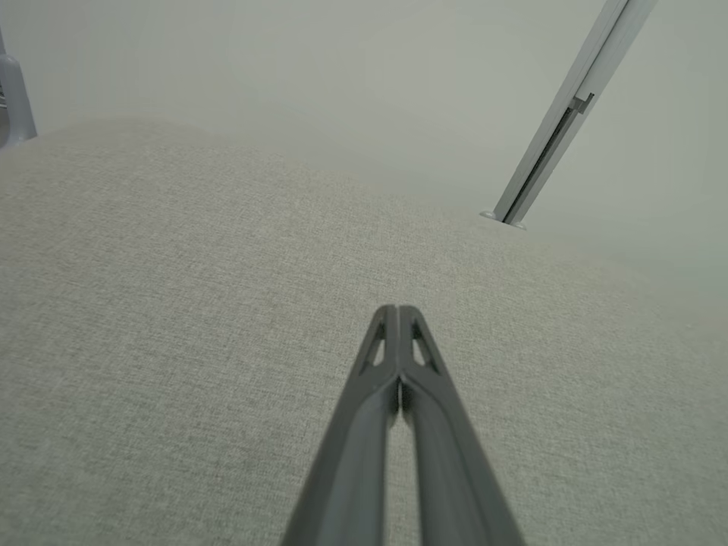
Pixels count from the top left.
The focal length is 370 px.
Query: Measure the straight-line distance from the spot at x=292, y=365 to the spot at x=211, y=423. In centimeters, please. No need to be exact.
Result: Around 5 centimeters, point to point.
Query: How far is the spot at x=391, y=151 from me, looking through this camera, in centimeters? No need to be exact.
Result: About 74 centimeters.
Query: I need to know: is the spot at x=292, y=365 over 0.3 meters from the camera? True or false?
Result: False.
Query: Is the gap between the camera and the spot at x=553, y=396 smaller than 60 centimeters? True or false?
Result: True.
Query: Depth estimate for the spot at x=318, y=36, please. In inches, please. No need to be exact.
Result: The depth is 25 inches.
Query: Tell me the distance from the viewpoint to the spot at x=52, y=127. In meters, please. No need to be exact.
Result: It's roughly 0.81 meters from the lens.
